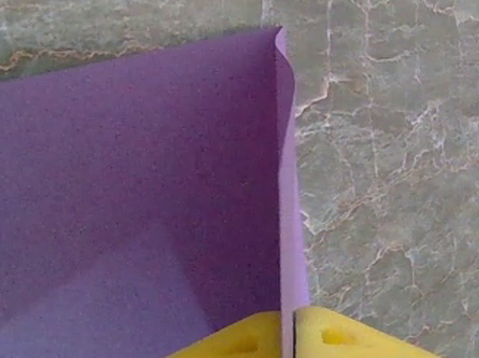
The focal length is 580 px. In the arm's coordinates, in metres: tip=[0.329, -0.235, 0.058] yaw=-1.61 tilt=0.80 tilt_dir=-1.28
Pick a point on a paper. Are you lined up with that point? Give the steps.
Paper: at (55, 212)
Where the gripper would land if it went straight down: (171, 260)
Gap right in the image ~ -0.022 m
Gap up in the image ~ 0.016 m
Image right, in the arm's axes = (cos(yaw), sin(yaw)) = (cos(-1.61), sin(-1.61)) = (-0.039, -0.999)
Image up, in the arm's axes = (-sin(yaw), cos(yaw)) = (0.999, -0.039)
Move = gap right * image right + gap up * image up = -0.022 * (-0.039, -0.999) + 0.016 * (0.999, -0.039) = (0.017, 0.021) m
New position = tip + move = (0.329, -0.235) + (0.017, 0.021) = (0.346, -0.214) m
Distance to move = sqrt(0.017**2 + 0.021**2) = 0.027 m
Lined up (within 0.02 m)? 0.027 >= 0.02, so no
